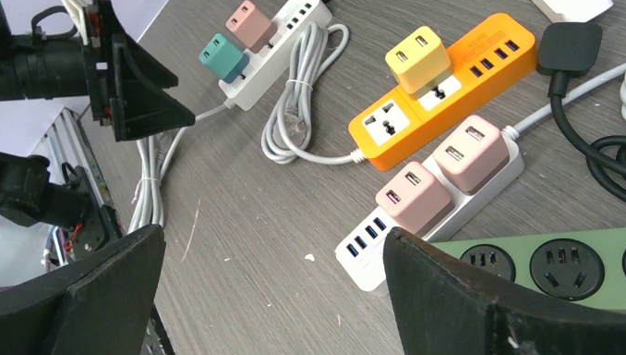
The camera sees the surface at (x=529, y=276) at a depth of 257 mm.
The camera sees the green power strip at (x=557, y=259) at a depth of 249 mm.
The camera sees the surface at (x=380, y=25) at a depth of 442 mm.
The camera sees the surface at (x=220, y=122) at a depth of 523 mm.
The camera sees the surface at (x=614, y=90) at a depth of 307 mm.
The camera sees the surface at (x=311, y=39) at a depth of 439 mm.
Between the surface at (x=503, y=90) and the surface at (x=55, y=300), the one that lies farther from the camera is the surface at (x=503, y=90).
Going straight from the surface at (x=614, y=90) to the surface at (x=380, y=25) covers 222 mm.
